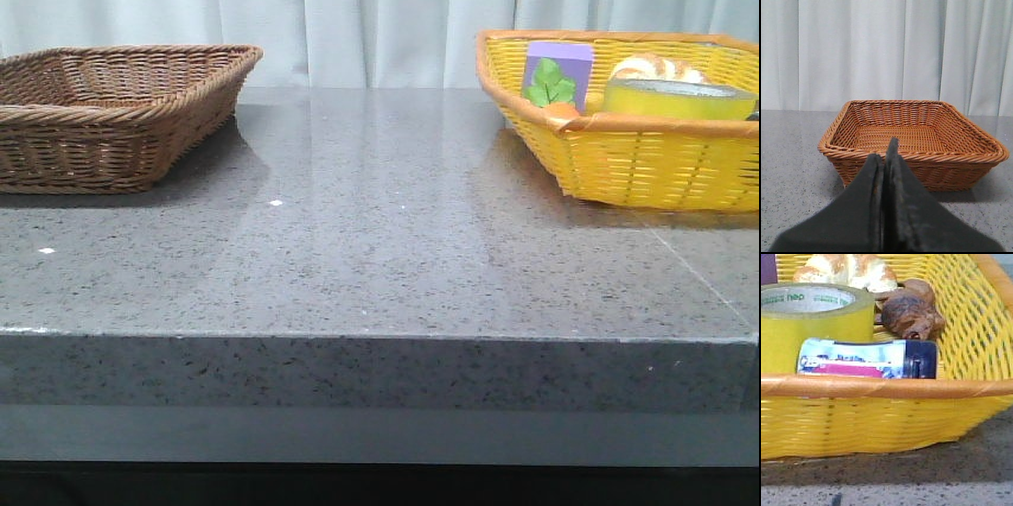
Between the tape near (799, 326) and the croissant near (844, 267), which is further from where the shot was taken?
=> croissant
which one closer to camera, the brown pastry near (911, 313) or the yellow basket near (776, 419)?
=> yellow basket
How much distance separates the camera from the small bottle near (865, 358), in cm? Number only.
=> 30.3
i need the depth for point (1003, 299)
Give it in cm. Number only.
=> 35.5
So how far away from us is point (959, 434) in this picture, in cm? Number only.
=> 29.1
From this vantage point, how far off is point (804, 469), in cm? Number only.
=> 29.2
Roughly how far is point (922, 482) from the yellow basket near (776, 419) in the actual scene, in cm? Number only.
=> 8.3
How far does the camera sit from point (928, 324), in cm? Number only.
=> 44.1
